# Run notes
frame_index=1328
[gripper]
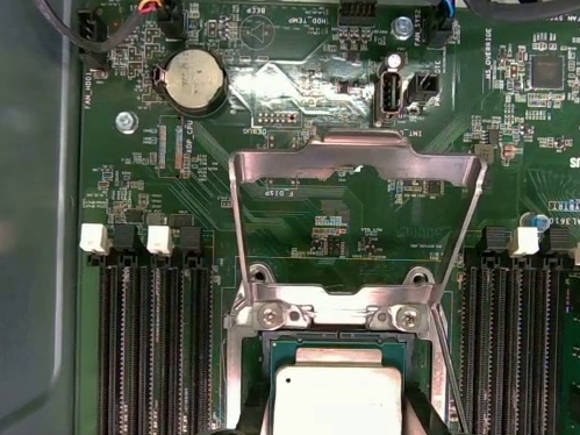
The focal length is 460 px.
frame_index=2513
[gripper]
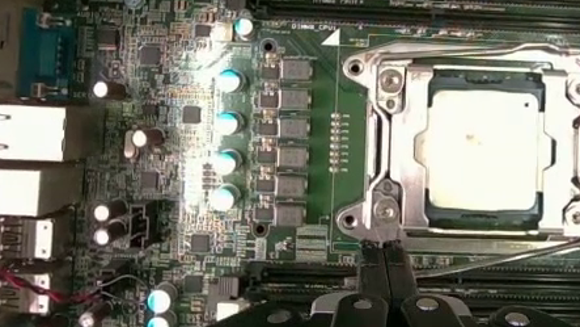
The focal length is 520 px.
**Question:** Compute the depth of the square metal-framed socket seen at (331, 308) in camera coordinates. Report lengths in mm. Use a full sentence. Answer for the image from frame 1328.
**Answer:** The square metal-framed socket seen at (331, 308) lies at roughly 157 mm from the camera.

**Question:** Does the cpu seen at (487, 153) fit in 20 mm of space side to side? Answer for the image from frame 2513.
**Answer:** Nope.

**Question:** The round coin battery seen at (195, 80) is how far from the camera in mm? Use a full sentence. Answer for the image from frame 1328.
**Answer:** The camera is separated from the round coin battery seen at (195, 80) by 156 mm.

